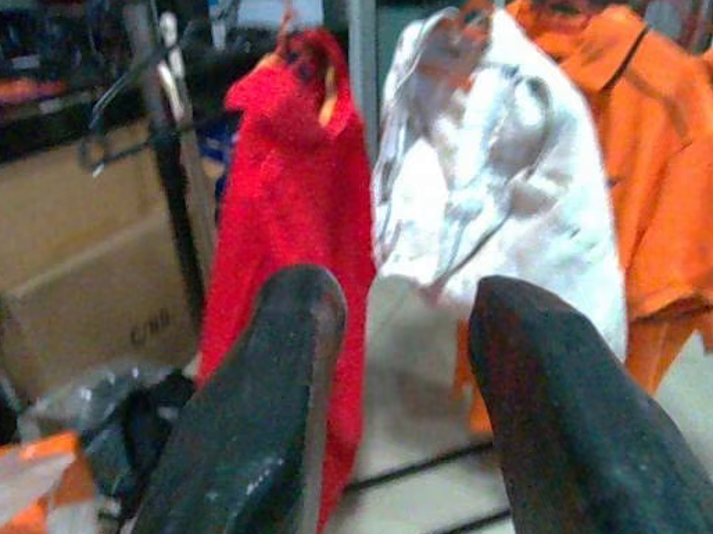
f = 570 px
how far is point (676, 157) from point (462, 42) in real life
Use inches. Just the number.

10.3

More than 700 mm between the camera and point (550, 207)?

no

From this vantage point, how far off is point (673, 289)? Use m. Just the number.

0.598

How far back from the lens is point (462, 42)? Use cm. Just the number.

63.4

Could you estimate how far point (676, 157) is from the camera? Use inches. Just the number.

22.5

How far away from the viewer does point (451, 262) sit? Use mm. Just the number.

655

